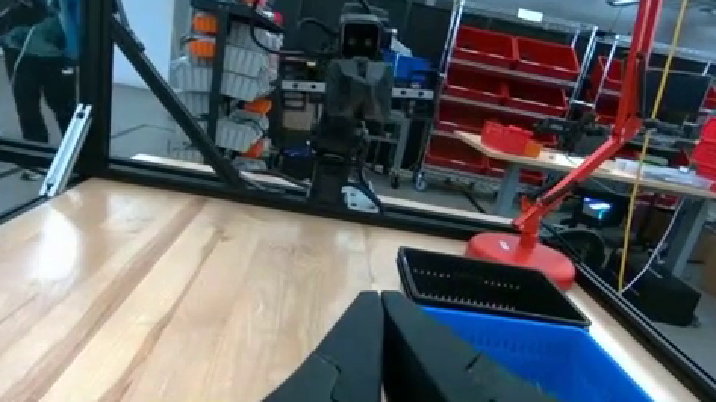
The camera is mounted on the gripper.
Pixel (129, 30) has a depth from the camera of 0.7m.
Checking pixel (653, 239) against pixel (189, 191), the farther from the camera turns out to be pixel (653, 239).
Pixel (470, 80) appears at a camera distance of 3.7m.
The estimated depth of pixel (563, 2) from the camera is 4.3m.
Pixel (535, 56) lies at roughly 3.7m from the camera.
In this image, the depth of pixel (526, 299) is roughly 0.5m.
